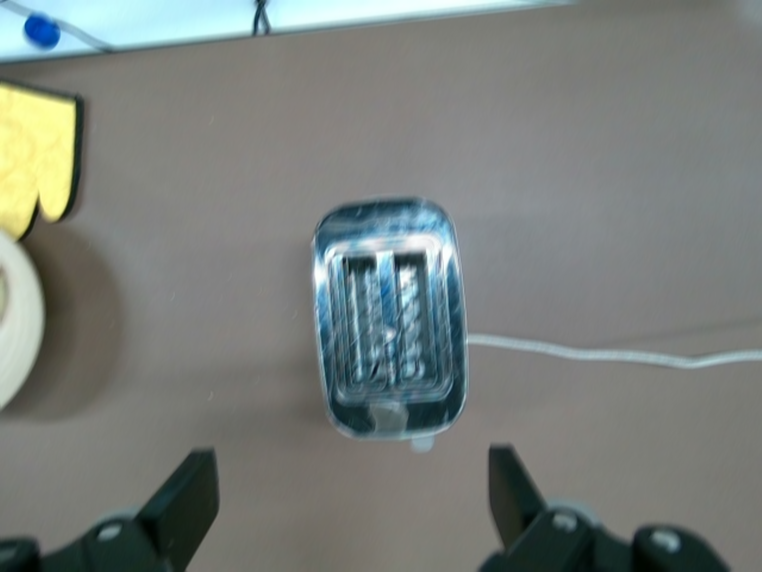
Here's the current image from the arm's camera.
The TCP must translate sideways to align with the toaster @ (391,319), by 2.1 centimetres right.
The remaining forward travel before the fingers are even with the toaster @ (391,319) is 31.2 centimetres.
